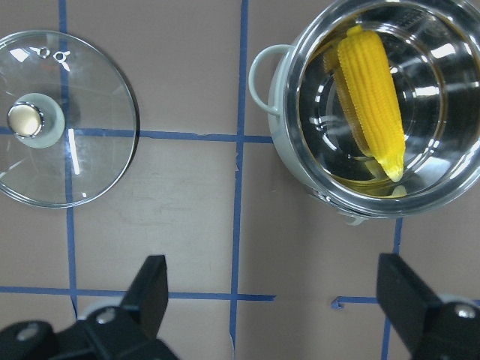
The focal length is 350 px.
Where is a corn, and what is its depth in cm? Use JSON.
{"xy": [365, 74], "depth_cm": 38.3}
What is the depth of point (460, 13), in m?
0.346
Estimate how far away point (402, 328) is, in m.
0.121
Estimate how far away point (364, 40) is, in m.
0.380
